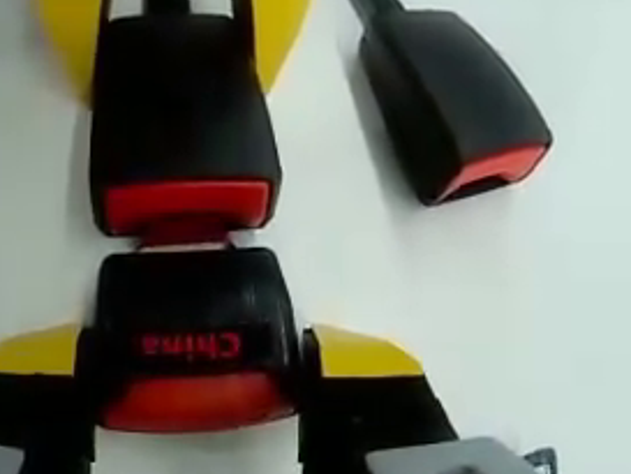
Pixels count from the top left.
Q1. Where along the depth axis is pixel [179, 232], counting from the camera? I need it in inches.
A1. ~5.2 in

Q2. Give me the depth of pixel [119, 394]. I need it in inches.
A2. ~4.1 in

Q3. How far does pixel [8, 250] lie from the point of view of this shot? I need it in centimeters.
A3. ~13.0 cm

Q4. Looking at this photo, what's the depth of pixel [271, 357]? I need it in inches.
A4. ~4.6 in

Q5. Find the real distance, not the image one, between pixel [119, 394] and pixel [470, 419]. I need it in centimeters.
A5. ~11.1 cm

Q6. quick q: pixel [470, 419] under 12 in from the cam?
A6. yep

